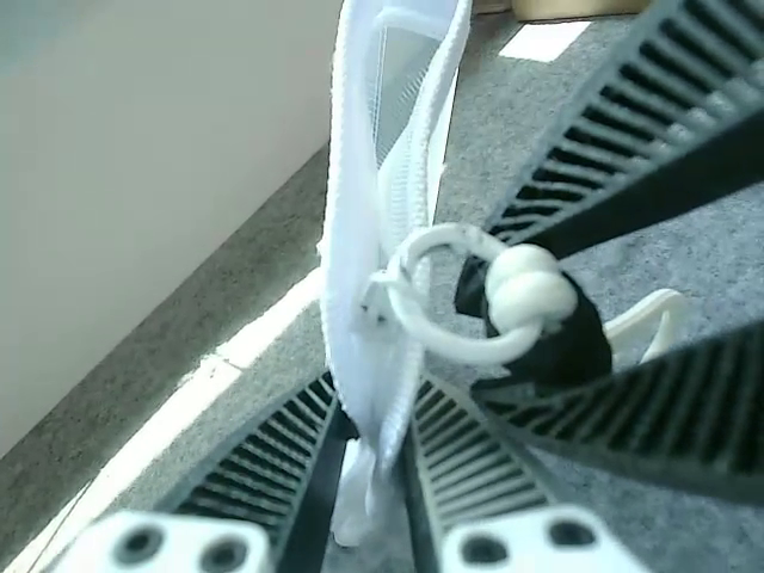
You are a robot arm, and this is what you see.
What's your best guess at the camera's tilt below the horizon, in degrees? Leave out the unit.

40

